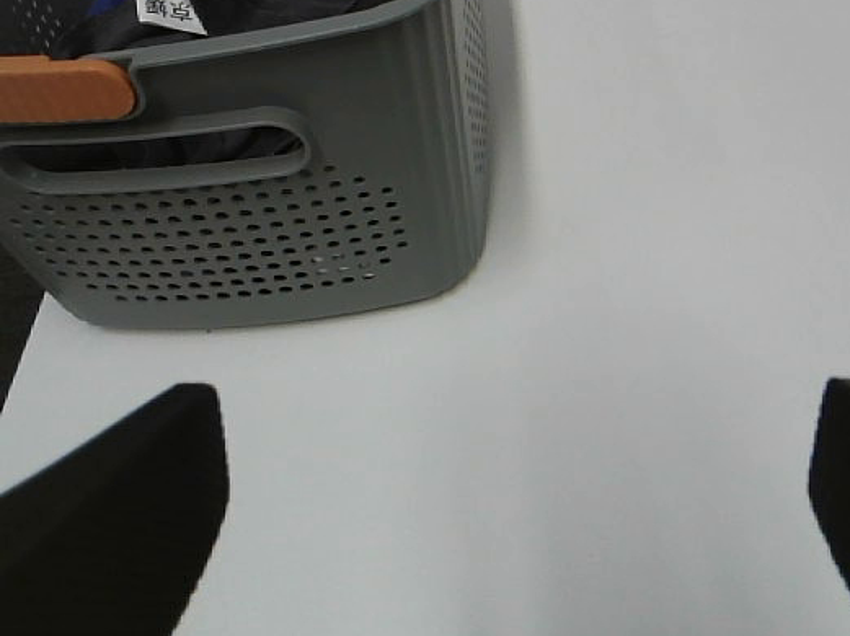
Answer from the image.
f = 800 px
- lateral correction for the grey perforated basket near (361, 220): left
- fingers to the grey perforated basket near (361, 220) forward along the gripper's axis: 245 mm
